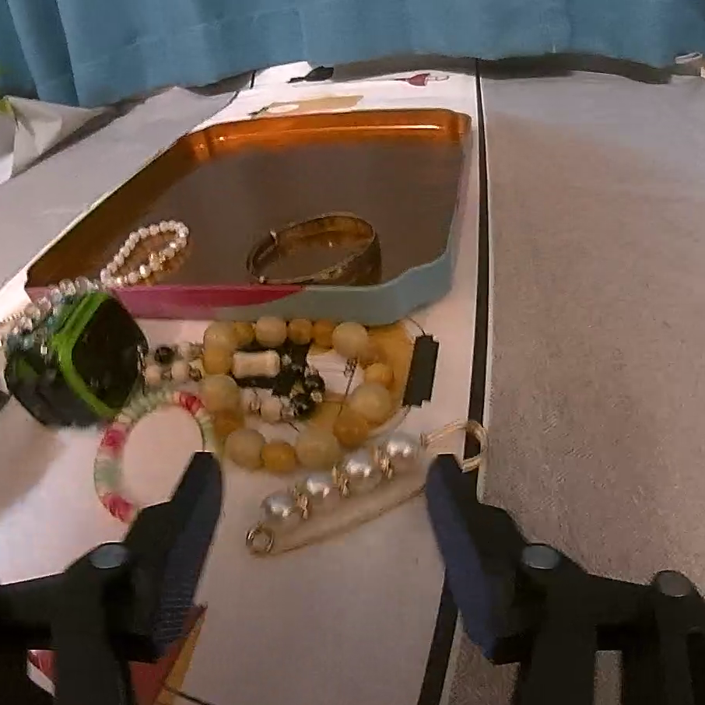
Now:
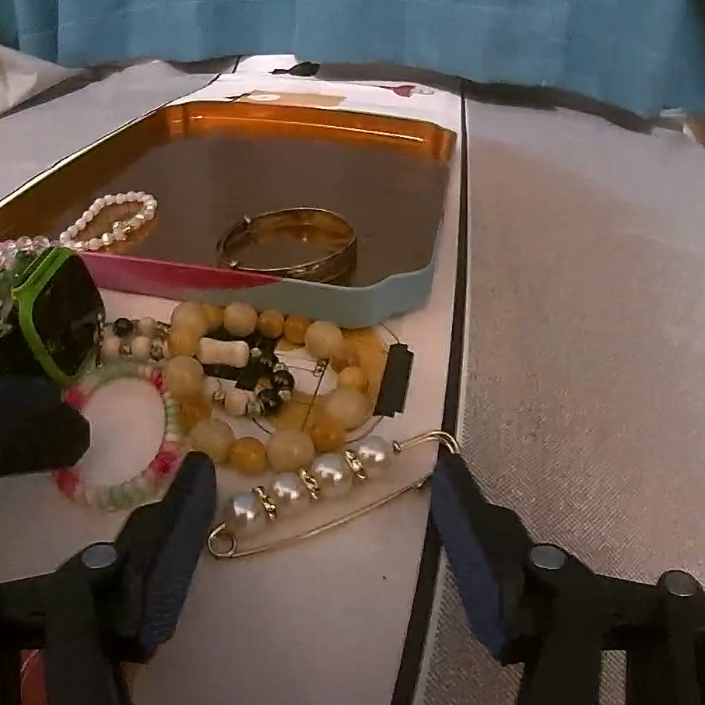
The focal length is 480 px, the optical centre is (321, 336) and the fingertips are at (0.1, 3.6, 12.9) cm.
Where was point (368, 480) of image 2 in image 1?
[397, 474]
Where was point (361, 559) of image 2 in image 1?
[394, 546]
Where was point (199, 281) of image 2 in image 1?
[231, 300]
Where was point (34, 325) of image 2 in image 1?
[74, 367]
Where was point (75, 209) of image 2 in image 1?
[114, 245]
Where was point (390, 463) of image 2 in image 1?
[418, 456]
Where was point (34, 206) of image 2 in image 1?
[75, 248]
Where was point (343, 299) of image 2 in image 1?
[365, 299]
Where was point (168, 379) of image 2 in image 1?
[204, 397]
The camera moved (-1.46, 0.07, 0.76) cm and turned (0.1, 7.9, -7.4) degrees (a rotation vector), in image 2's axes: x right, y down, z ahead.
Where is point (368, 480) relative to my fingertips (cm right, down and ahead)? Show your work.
In image 1: (397, 474)
Lens distortion: small
Corrected for the turn = (397, 474) rotated by (-0.1, -7.9, 7.4) degrees = (312, 478)
Shift in x = 312 − 368 = -56 px
Pixels from centre = 312 − 321 = -9 px
Depth = (focal length × move right − pixels from centre × move ahead) ÷ shift = (480 × (-1.46) − (-9) × 0.76) ÷ (-56) = (-700.8 − (-6.84)) ÷ (-56) = -693.96 ÷ (-56) = 12.4 cm
Right of the camera = (x − centre x) × depth ÷ focal length = (368 − 321) × 12.4 ÷ 480 = 1.2 cm
Down from the camera = (y − centre y) × depth ÷ focal length = (480 − 336) × 12.4 ÷ 480 = 3.7 cm
From the fingertips = (right, down, depth) − fingertips = (1.2, 3.7, 12.4) − (0.1, 3.6, 12.9) = (1.1, 0.1, -0.5) cm
If I closed now, would that point be between the fingertips? yes
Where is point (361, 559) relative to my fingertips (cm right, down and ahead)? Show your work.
In image 1: (394, 546)
Lens distortion: significant, but it mostly cancels in the depth
Corrected for the turn = (394, 546) rotated by (-0.1, -7.9, 7.4) degrees = (300, 549)
Shift in x = 300 − 361 = -61 px
Pixels from centre = 300 − 321 = -21 px
Depth = (focal length × move right − pixels from centre × move ahead) ÷ shift = (480 × (-1.46) − (-21) × 0.76) ÷ (-61) = (-700.8 − (-15.96)) ÷ (-61) = -684.84 ÷ (-61) = 11.2 cm
Right of the camera ≈ 1.0 cm
Down from the camera ≈ 5.6 cm
From the fingertips = (right, down, depth) − fingertips = (1.0, 5.6, 11.2) − (0.1, 3.6, 12.9) = (0.9, 2.0, -1.7) cm
If I closed now, would that point be between the fingertips? maybe
